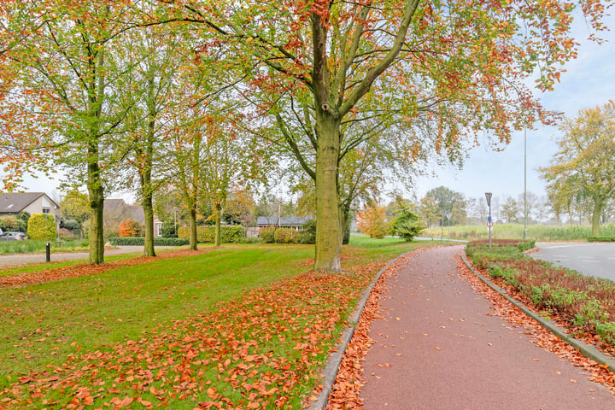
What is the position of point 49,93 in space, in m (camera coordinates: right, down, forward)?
(-8.76, -3.79, 10.63)

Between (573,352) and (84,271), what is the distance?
1430 cm

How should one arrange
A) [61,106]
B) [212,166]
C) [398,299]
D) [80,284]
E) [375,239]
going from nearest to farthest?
[398,299] < [80,284] < [61,106] < [212,166] < [375,239]

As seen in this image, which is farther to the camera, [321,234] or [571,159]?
[571,159]

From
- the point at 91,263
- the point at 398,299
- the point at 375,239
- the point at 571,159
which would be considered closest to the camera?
the point at 398,299

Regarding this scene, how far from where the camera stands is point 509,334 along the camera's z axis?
5.05m

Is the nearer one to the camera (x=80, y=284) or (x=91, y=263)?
(x=80, y=284)

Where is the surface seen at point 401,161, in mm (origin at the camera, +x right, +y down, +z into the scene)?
(4938, -2322, 16500)

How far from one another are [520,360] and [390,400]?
7.08 ft

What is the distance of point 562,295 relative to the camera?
5.63m

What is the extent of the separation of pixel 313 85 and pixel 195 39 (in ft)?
10.9

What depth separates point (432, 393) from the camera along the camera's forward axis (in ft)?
10.8

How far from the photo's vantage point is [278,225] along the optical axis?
40.4 meters

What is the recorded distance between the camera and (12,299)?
24.2ft

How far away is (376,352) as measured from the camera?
4387 mm

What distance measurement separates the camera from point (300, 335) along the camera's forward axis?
15.3 ft

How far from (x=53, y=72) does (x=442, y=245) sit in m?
26.5

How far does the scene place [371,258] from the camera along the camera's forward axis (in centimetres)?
1548

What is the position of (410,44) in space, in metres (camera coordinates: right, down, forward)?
(2.93, -4.56, 8.90)

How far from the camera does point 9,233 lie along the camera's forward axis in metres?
30.8

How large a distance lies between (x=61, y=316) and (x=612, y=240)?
3981 centimetres

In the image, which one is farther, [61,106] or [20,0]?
[61,106]

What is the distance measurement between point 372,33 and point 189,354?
11.5 m
